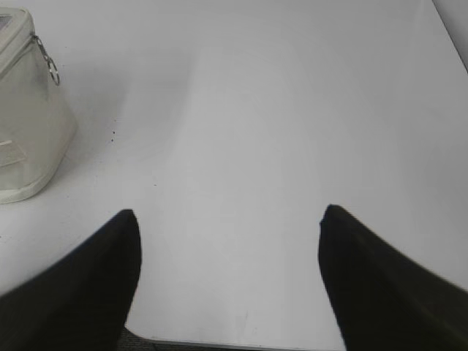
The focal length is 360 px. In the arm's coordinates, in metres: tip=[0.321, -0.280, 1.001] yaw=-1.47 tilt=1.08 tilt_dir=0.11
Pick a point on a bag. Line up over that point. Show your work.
Bag: at (29, 140)
Where the gripper would land: below the picture
Offset right in the picture ~ -0.189 m
Offset up in the picture ~ 0.174 m
Picture right, in the arm's axes = (cos(yaw), sin(yaw)) = (cos(-1.47), sin(-1.47)) = (0.101, -0.995)
Picture up, in the arm's axes = (-sin(yaw), cos(yaw)) = (0.995, 0.101)
Move = offset right * picture right + offset up * picture up = -0.189 * (0.101, -0.995) + 0.174 * (0.995, 0.101) = (0.154, 0.206) m
Target = tip + move = (0.321, -0.280) + (0.154, 0.206) = (0.475, -0.074) m
Distance to move = sqrt(0.154**2 + 0.206**2) = 0.257 m
Lined up already (within 0.02 m)? 0.257 >= 0.02, so no
